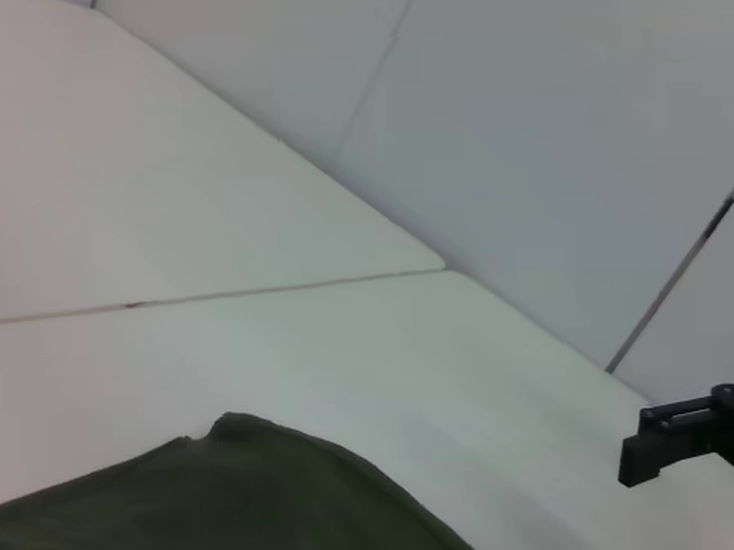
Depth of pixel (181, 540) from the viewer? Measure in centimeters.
About 32 centimeters
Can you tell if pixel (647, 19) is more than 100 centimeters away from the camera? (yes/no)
No
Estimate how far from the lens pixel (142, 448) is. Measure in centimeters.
About 41 centimeters
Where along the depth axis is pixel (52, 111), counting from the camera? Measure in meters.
About 0.73 meters
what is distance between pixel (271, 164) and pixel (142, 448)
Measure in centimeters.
About 54 centimeters
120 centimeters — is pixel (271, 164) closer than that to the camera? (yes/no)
Yes
